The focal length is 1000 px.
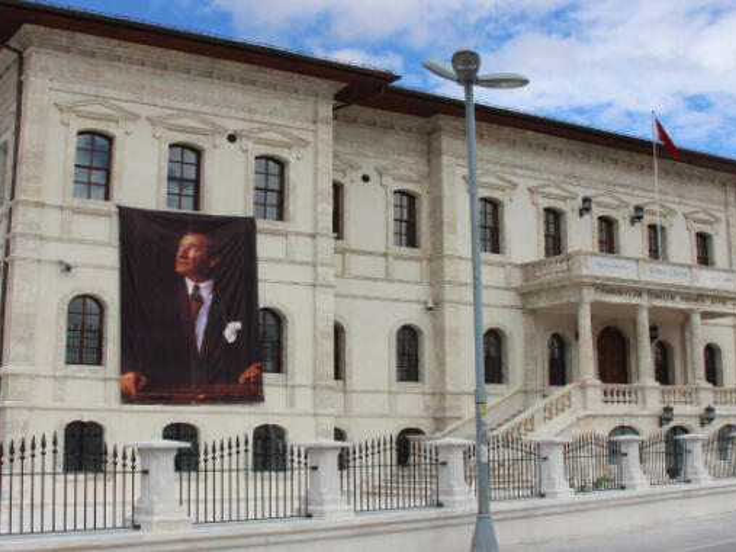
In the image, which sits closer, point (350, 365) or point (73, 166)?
point (73, 166)

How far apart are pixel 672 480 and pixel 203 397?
10.8m

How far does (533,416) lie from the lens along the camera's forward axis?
26163mm

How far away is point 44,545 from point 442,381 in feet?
58.6

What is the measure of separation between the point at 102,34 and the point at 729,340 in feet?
78.5

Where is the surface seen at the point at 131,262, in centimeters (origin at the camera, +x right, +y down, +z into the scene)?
(-537, -31, 2269)

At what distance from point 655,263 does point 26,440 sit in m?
18.8

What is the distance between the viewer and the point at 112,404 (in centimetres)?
2207

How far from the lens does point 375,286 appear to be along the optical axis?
93.0ft

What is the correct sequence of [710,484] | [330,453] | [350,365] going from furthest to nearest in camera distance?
[350,365], [710,484], [330,453]

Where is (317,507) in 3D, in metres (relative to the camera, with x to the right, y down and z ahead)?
(-0.74, 3.35, 14.46)

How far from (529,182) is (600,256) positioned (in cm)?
384

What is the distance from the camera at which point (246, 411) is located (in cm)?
2354

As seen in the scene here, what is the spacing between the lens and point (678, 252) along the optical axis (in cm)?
3415

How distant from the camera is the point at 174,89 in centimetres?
2415

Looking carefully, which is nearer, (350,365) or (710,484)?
(710,484)

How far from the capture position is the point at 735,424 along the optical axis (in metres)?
30.2

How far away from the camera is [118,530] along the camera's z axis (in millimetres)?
13227

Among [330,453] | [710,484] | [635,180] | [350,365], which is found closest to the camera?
[330,453]

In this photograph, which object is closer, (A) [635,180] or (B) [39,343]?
(B) [39,343]

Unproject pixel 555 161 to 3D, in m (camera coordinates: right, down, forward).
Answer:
(6.02, -3.66, 32.04)

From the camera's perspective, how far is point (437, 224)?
2943 centimetres

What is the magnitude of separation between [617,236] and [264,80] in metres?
13.8
